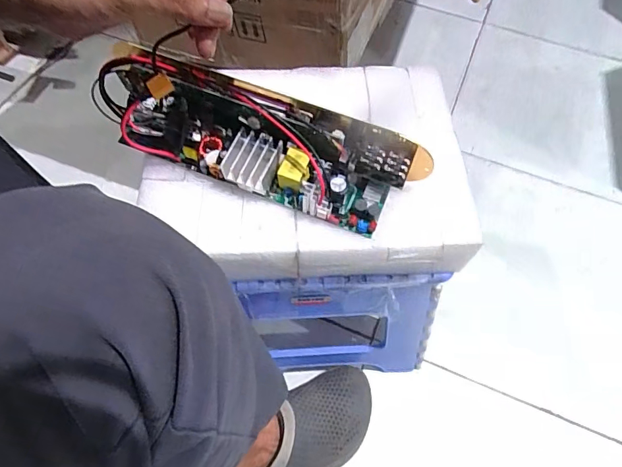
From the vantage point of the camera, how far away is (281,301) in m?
0.436

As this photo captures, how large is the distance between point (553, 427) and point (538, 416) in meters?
0.021

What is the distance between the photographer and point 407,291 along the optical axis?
44.0 centimetres

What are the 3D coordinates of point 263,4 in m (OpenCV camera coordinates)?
(-0.066, -0.323, 0.619)

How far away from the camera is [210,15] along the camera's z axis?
277mm

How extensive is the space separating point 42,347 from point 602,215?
842mm

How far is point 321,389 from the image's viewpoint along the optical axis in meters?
0.563

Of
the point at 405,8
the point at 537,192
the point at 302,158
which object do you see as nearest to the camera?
the point at 302,158

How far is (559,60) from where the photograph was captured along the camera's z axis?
35.85 inches

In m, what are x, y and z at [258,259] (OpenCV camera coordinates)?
(-0.043, 0.021, 0.368)

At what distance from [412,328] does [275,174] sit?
25.8 cm

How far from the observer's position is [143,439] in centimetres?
18.4

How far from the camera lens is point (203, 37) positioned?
0.293 m

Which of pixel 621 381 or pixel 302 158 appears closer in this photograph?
pixel 302 158

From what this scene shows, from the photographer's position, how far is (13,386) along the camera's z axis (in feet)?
0.489

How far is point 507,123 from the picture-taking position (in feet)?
2.825

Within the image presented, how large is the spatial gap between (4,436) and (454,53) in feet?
3.622

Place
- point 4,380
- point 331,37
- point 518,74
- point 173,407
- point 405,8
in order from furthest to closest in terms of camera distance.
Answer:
point 405,8
point 518,74
point 331,37
point 173,407
point 4,380

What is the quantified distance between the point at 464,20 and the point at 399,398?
839 mm

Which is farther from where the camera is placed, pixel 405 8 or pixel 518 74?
pixel 405 8

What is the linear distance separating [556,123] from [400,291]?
24.77 inches

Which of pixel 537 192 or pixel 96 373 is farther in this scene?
pixel 537 192

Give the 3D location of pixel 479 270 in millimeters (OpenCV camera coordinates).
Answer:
(278, 60, 732)
